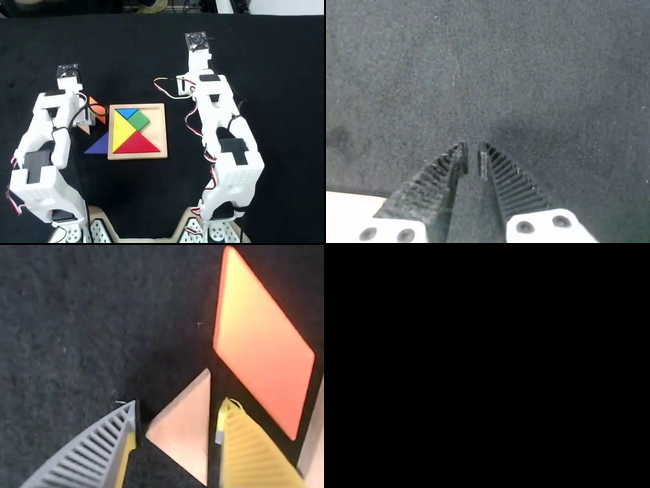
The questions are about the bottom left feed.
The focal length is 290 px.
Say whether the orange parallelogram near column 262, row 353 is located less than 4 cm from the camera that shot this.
no

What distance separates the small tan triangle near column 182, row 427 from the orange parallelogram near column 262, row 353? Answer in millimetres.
40 mm

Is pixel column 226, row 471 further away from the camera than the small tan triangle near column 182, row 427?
no

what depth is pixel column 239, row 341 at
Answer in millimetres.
102 mm

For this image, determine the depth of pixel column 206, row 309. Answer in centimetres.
10.5 cm

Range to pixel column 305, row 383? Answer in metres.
0.110 m

